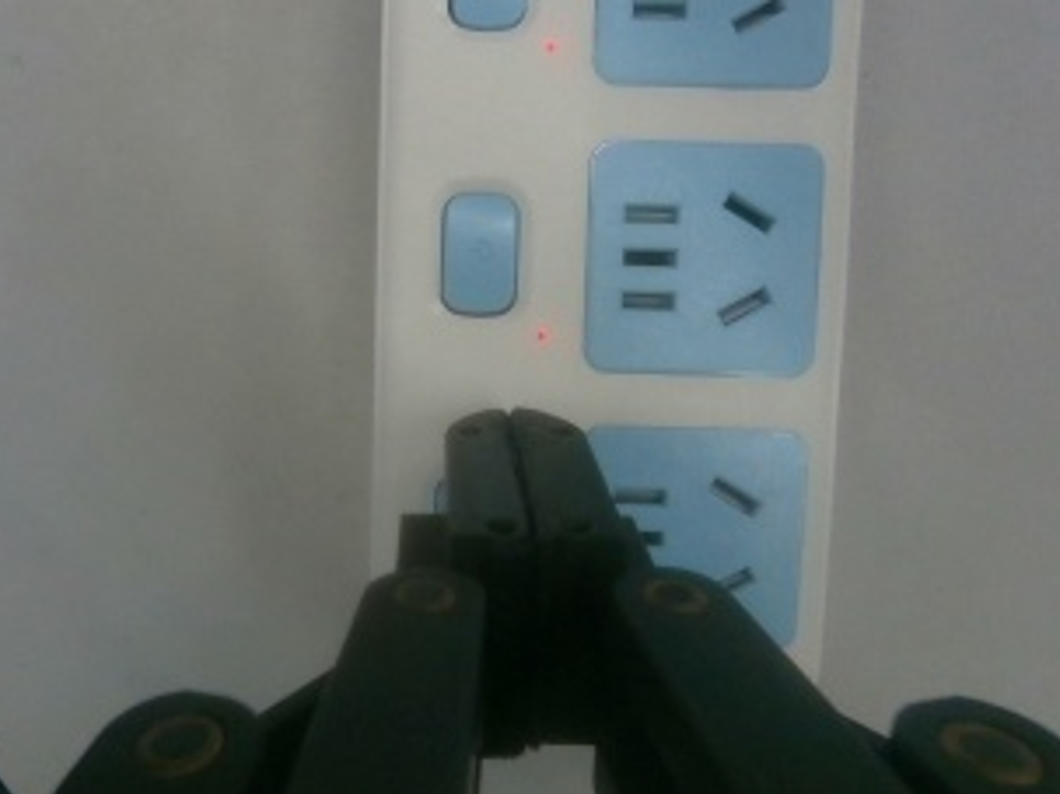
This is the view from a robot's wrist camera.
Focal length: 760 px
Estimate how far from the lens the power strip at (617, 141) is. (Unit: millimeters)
111 millimeters from the camera.
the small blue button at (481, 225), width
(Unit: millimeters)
Something like 11 millimeters.
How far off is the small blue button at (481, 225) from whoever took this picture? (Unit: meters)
Its depth is about 0.113 meters.
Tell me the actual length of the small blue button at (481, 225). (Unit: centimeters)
That's around 1.8 centimeters.
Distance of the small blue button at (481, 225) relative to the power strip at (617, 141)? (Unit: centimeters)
About 2.3 centimeters, straight-line.
